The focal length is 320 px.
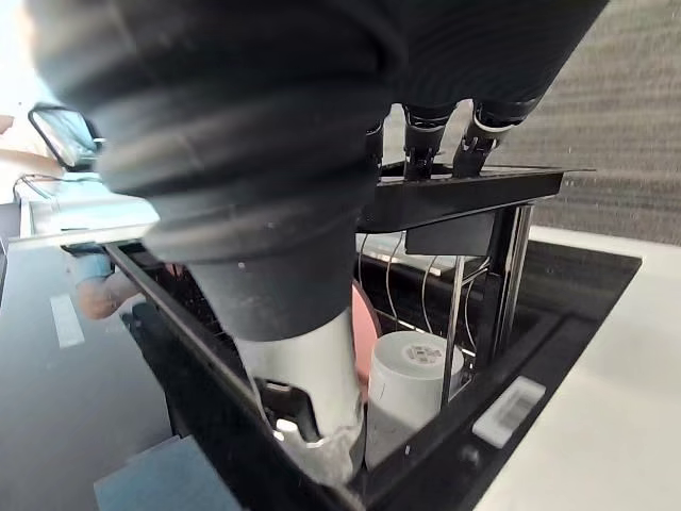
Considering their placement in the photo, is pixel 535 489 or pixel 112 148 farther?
pixel 535 489

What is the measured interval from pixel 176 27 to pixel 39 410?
0.606 feet

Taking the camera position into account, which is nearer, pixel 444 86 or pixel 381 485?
pixel 444 86

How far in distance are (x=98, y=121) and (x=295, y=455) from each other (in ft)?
0.255

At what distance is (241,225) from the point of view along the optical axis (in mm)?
50

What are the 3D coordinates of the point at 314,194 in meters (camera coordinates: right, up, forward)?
(-0.003, 0.012, 0.052)

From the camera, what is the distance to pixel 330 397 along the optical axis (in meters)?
0.072

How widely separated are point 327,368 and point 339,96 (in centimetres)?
5.3

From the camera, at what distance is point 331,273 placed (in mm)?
61

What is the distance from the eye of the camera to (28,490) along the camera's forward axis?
4.26 inches

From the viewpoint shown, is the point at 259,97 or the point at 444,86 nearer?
the point at 259,97

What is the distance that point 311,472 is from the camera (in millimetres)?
81

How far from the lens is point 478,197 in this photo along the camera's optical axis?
0.110 m

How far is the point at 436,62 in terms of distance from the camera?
0.220 ft

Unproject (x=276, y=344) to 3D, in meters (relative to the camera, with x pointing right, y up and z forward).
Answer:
(-0.011, -0.015, 0.064)

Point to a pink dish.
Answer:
(364, 320)

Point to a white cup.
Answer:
[410,377]

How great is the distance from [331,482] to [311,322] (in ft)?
0.165

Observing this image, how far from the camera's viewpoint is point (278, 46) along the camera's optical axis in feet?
0.142
